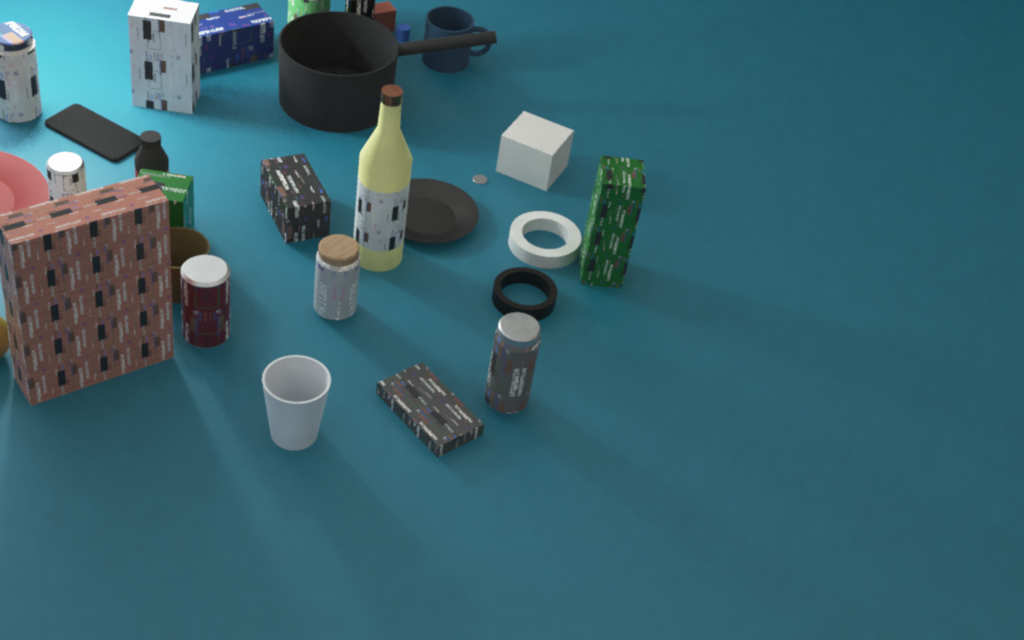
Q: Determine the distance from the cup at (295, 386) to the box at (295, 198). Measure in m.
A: Roughly 0.38 m.
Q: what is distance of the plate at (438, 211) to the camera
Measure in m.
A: Close to 2.33 m.
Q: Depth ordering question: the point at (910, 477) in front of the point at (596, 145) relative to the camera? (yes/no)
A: yes
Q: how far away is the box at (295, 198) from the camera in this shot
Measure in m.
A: Its depth is about 2.21 m.
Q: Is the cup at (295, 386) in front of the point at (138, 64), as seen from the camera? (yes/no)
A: yes
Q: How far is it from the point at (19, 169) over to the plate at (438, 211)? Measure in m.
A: ~0.65 m
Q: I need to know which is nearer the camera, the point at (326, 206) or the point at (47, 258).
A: The point at (47, 258) is the nearer one.
